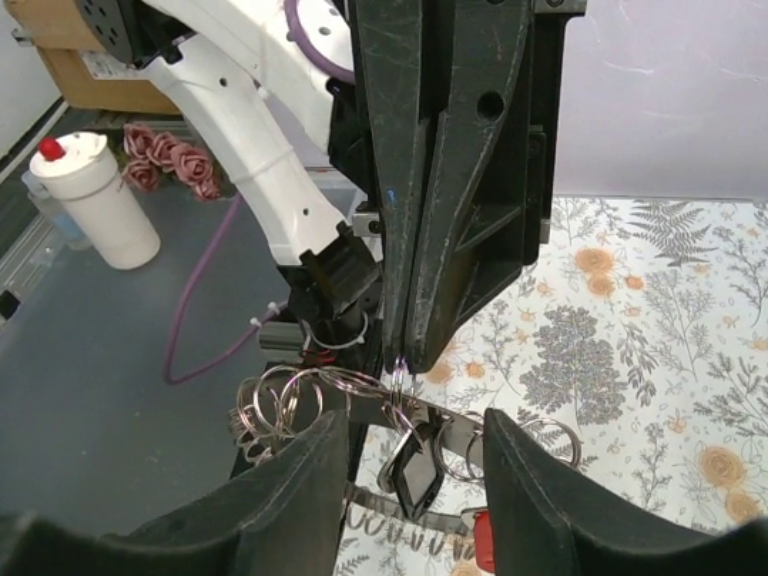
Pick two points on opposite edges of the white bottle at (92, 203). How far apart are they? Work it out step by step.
True size ≈ 7.4 cm
Edge pixels: (74, 219), (121, 180)
Size in pixels = √((121 - 74)² + (219 - 180)²) = 61 px
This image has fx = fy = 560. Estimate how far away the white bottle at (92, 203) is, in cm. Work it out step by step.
Depth = focal length · true size / size in pixels = 560 · 7.4 / 61 = 67.9 cm
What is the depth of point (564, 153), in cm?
77.1
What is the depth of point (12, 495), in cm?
56.8
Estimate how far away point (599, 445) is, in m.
0.534
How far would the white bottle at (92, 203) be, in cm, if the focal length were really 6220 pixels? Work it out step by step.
Depth = focal length · true size / size in pixels = 6220 · 7.4 / 61 = 754.6 cm
